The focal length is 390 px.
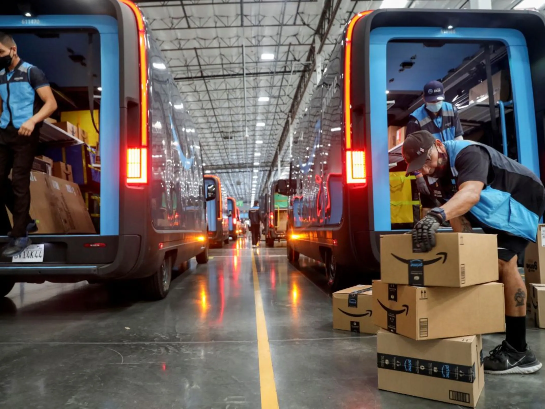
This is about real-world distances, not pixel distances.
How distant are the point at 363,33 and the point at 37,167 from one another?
13.2 ft

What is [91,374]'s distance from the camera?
92.7 inches

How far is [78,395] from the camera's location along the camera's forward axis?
2064 millimetres

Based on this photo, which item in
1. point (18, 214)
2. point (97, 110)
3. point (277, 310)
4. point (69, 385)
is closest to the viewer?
point (69, 385)

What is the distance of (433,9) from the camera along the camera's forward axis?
12.3ft

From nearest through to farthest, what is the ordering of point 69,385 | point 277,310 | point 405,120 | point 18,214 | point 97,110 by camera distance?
point 69,385 → point 18,214 → point 277,310 → point 97,110 → point 405,120

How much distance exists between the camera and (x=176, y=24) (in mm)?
15382

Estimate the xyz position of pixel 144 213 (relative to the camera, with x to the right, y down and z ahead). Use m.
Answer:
(-1.20, 0.08, 3.58)

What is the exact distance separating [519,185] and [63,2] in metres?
4.12

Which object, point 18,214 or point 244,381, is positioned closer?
point 244,381

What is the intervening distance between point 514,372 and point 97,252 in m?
3.32

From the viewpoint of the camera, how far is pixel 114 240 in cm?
352

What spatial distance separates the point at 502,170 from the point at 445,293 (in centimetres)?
96

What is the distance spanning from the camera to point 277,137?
109ft

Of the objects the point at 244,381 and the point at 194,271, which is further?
the point at 194,271

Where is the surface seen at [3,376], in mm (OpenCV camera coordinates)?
(-1641, 1049, 2319)

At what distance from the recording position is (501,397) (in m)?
2.03

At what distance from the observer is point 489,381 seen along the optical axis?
89.0 inches

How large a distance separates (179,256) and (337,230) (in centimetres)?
228

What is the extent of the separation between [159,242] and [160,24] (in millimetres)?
13806

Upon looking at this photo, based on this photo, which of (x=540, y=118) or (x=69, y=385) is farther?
(x=540, y=118)

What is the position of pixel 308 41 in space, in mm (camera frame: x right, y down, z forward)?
(1612, -7309, 17350)

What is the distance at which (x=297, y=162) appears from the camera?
8.07 meters
